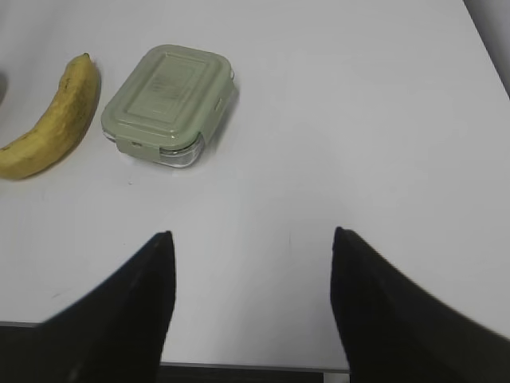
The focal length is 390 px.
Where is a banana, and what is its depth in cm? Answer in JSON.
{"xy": [59, 131], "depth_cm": 40.9}
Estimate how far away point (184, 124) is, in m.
0.377
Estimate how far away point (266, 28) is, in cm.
55.9
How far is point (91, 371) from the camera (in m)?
0.060
